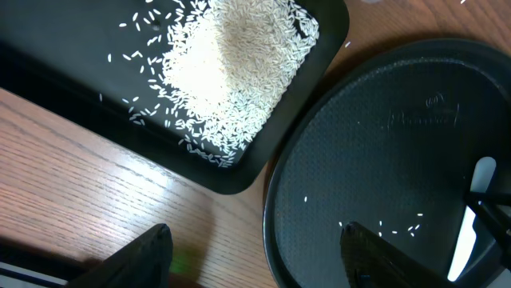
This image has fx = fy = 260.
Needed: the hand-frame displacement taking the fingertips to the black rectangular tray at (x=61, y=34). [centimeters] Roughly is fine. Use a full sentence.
From the current fingertip position, the black rectangular tray is reached by moving 16 centimeters left, 6 centimeters up and 15 centimeters forward.
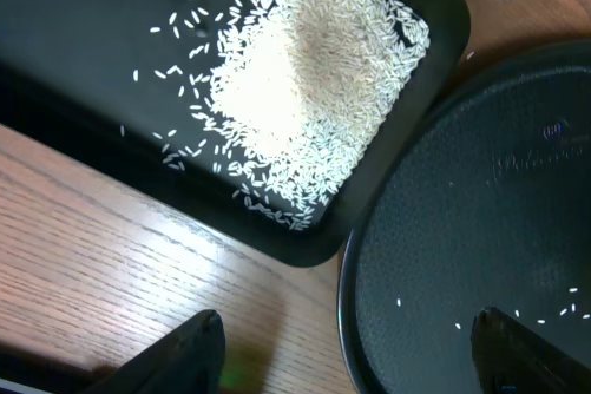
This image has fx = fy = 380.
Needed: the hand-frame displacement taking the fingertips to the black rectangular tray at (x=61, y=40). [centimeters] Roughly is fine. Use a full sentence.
From the current fingertip position, the black rectangular tray at (x=61, y=40) is reached by moving 16 centimeters left, 6 centimeters up and 16 centimeters forward.
